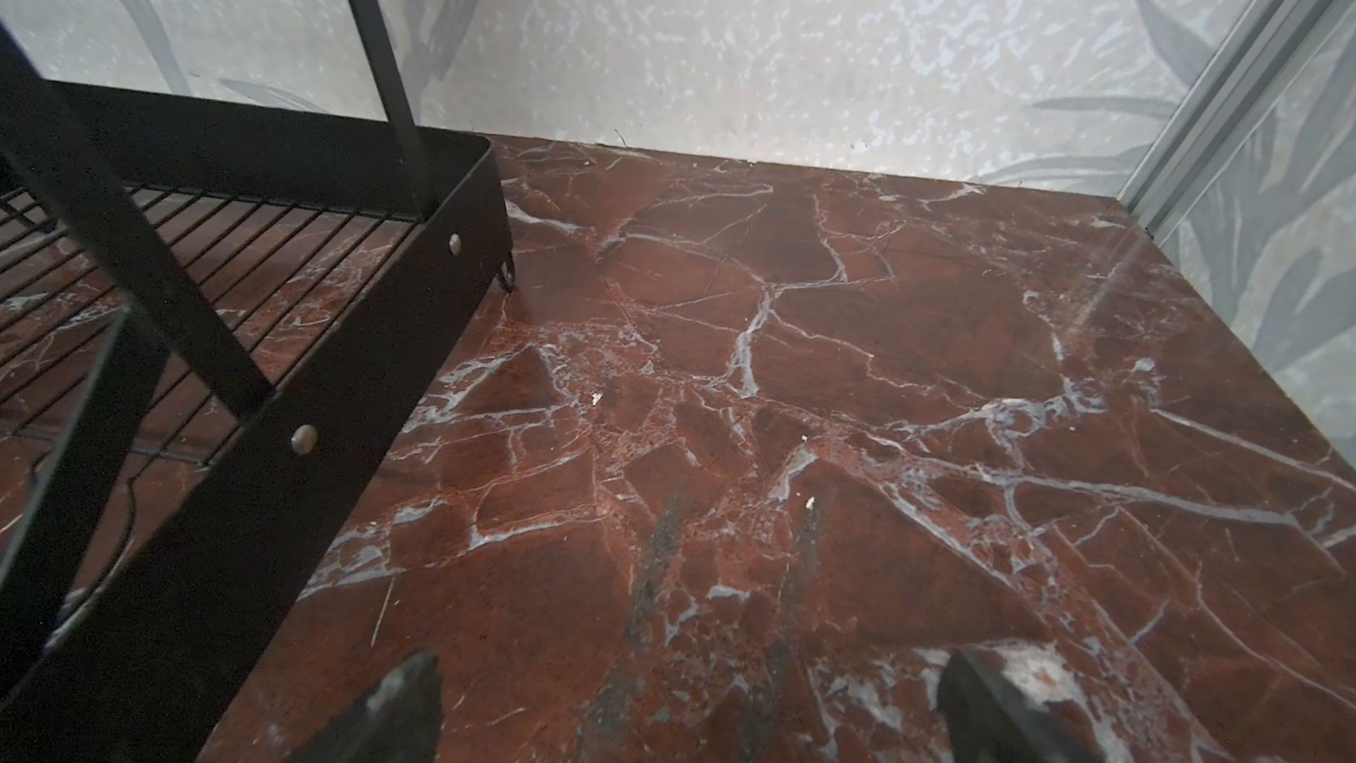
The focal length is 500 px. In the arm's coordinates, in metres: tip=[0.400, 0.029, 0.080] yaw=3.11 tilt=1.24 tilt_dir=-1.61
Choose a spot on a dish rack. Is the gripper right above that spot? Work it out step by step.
Dish rack: pixel (360, 368)
Going straight down, the gripper lands at: (677, 757)
Offset right in the picture: about -0.110 m
Offset up in the picture: about 0.089 m
Picture right, in the arm's axes = (cos(yaw), sin(yaw)) = (cos(3.11), sin(3.11)) = (-1.000, 0.032)
Picture up, in the arm's axes = (-sin(yaw), cos(yaw)) = (-0.032, -1.000)
Move = offset right * picture right + offset up * picture up = -0.110 * (-1.000, 0.032) + 0.089 * (-0.032, -1.000) = (0.107, -0.093) m
New position = tip + move = (0.400, 0.029) + (0.107, -0.093) = (0.507, -0.064) m
Length of the move = sqrt(0.107^2 + (-0.093)^2) = 0.142 m
Lined up (within 0.02 m)? 0.142 >= 0.02, so no
